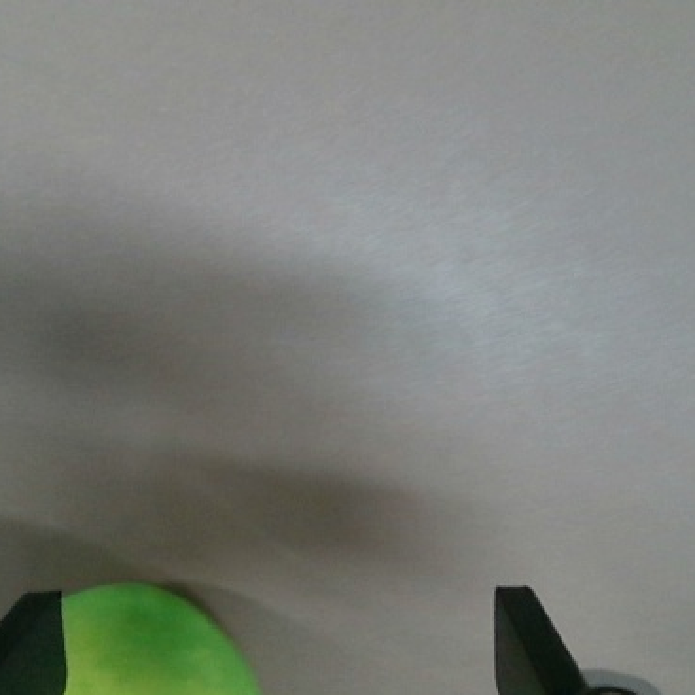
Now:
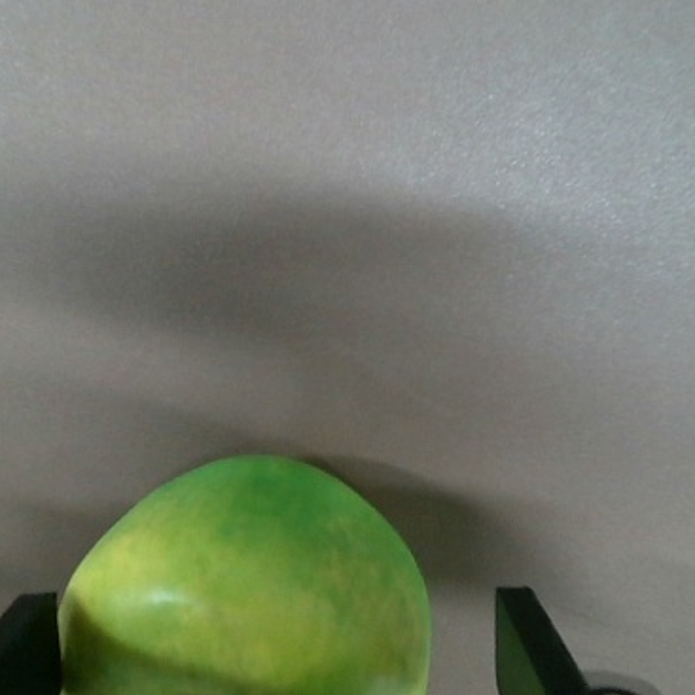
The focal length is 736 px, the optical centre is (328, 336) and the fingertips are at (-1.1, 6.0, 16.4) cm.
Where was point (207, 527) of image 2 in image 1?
[91, 654]
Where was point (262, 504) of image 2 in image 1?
[137, 633]
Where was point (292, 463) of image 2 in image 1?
[161, 592]
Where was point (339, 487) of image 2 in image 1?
[199, 617]
